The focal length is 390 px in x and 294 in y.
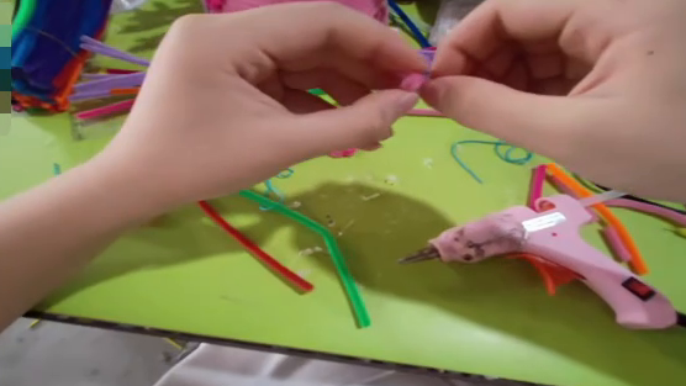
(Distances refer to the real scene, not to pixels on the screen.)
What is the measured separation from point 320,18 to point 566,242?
0.682ft

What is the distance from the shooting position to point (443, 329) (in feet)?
0.703

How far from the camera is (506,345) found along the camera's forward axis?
0.213 metres

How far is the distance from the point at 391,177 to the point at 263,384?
251 mm

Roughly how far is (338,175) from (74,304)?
0.640 ft

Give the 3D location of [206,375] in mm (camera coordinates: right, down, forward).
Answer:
(-117, 207, 320)

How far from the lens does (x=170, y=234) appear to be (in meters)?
0.242

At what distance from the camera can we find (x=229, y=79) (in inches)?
4.60

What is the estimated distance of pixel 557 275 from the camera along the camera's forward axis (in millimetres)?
230

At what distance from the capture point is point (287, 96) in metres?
0.164

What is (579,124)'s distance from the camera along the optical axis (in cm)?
11.3

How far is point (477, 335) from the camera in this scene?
21.5cm

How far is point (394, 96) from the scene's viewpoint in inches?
5.36

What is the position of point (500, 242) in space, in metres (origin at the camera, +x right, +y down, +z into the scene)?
(0.091, 0.038, 0.228)

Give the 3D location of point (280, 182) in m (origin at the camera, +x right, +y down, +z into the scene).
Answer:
(-0.045, -0.010, 0.275)

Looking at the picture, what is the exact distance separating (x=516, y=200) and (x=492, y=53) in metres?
0.167
